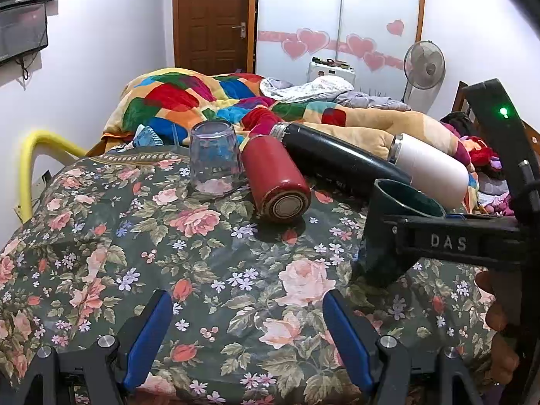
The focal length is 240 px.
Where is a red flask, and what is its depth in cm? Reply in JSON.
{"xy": [278, 183], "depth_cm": 22.9}
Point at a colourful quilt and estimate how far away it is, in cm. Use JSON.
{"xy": [209, 98], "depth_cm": 75.5}
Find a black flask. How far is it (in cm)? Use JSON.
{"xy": [340, 162], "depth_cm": 27.7}
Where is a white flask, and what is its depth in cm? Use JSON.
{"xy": [429, 170], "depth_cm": 25.9}
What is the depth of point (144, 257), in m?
0.238
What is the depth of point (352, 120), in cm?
66.2
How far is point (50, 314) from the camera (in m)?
0.223
